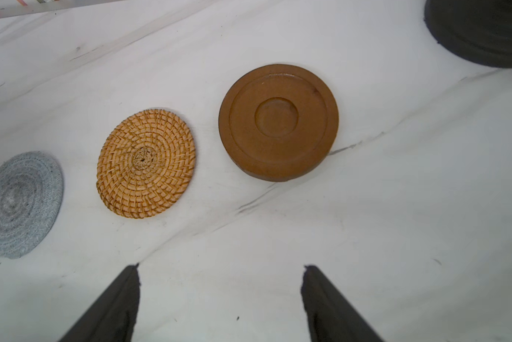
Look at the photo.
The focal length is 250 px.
Hey, is the woven coaster at <25, 186> within 40 cm of your fingertips right now? Answer: yep
Looking at this frame, how far are the fingertips from the brown wooden disc at <279, 117>? Give it in centimeters. Answer: Right now, the brown wooden disc at <279, 117> is 16.8 cm from the gripper tips.
Report fingertip-to-woven tan disc at <145, 160> range. Give it in centimeters. Answer: Distance from the claw tips to the woven tan disc at <145, 160> is estimated at 17.7 cm.
